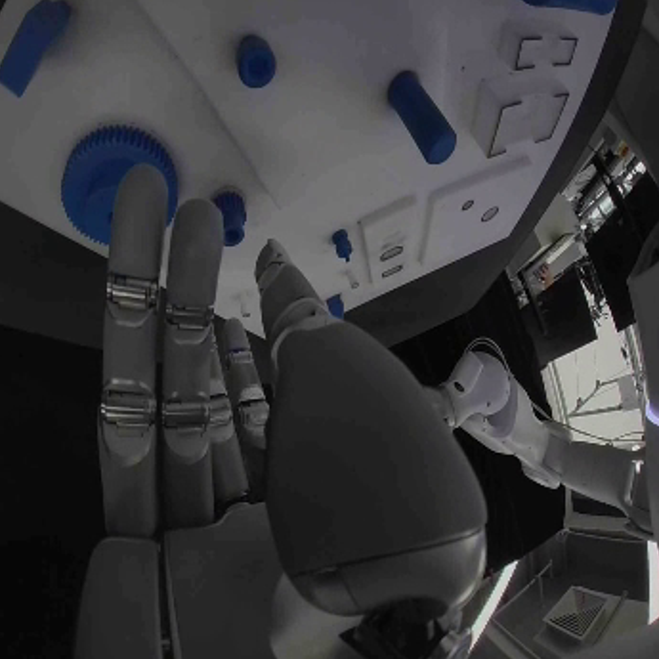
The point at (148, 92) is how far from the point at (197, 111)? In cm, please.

2.4

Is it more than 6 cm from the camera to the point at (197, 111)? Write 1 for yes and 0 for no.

1

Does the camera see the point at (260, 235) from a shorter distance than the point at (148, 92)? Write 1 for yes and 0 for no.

0

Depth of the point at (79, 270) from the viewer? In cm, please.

12.3

